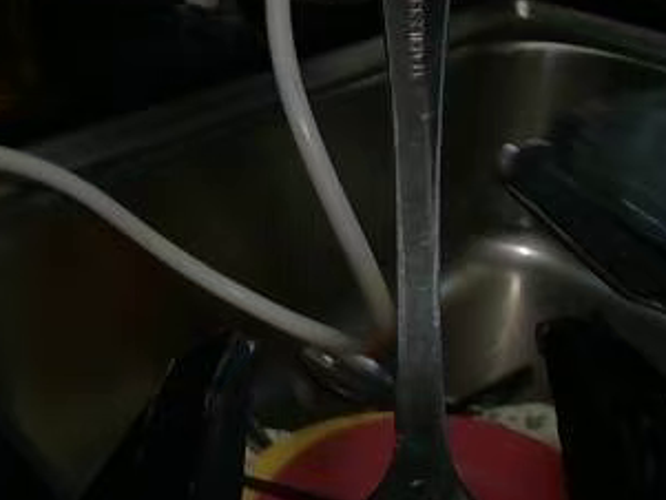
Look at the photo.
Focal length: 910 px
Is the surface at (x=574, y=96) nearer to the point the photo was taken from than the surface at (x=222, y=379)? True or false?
False
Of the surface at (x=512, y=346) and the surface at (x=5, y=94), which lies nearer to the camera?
The surface at (x=5, y=94)
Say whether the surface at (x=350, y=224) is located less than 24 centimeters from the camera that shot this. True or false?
False
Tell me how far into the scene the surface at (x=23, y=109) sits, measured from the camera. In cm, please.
45.7 centimeters
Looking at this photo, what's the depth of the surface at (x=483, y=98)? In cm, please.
63.3 centimeters
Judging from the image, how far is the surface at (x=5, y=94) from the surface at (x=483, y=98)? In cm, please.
33.1 centimeters
